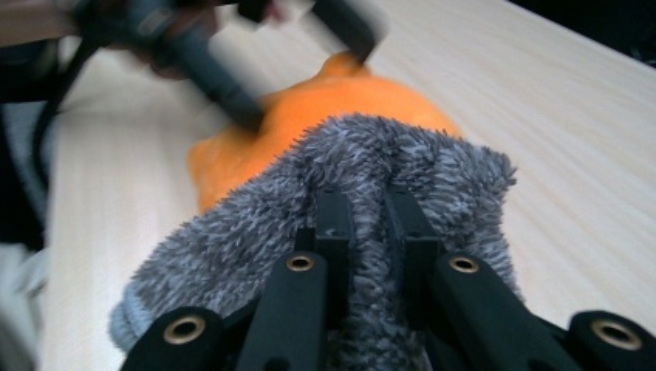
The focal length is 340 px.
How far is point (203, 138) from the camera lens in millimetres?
267

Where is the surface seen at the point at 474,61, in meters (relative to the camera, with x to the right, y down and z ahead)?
(0.166, -0.141, 0.379)

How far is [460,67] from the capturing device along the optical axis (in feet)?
1.204

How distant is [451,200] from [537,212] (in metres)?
0.168

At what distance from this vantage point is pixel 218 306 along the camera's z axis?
0.087m

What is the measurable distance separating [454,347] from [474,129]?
26.4 cm

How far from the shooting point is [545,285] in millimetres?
194

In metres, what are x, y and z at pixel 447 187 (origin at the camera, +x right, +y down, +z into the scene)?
(0.037, 0.001, 0.104)

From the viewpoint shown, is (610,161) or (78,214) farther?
(610,161)

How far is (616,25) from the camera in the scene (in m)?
1.271

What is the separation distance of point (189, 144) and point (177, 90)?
8.3 centimetres

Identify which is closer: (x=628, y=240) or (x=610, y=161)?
(x=628, y=240)

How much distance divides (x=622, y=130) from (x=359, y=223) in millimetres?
335

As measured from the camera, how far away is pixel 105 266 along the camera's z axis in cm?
19.0

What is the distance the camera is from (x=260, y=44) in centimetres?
38.5

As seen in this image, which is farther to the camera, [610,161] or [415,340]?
[610,161]

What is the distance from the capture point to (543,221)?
225mm
